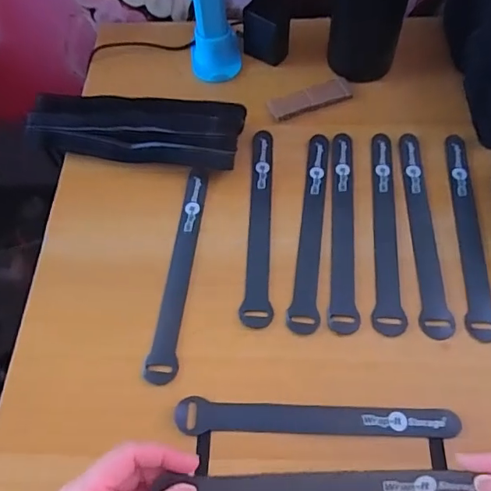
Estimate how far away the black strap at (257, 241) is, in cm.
42.7
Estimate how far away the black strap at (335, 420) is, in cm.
34.6
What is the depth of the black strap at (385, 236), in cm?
41.4
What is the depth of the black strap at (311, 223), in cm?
41.9
